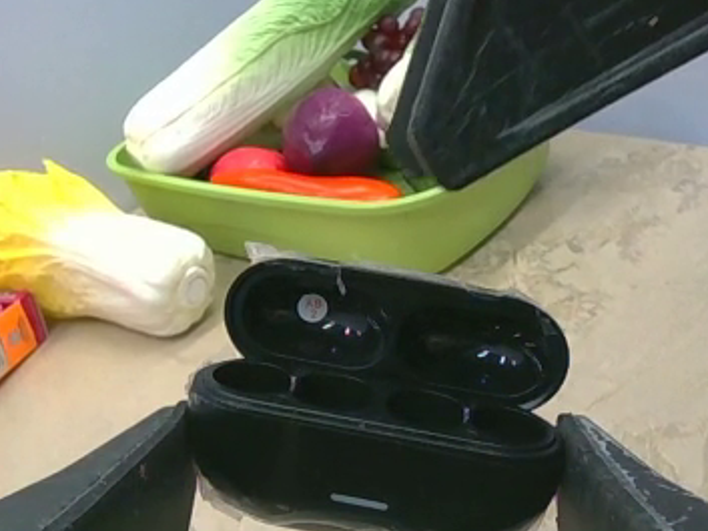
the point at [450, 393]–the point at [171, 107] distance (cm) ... 53.8
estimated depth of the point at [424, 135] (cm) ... 12.0
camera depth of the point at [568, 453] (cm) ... 13.3
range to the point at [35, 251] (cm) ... 57.1
